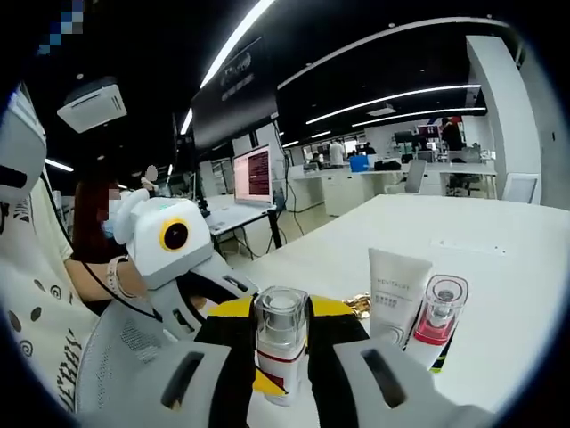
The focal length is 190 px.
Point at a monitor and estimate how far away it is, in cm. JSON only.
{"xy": [252, 167], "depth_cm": 77.9}
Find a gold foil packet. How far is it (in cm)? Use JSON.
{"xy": [359, 303], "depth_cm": 31.1}
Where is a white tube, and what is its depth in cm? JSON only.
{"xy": [398, 276], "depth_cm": 12.7}
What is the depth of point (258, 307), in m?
0.098
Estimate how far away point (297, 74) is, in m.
2.688
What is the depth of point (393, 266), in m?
0.131
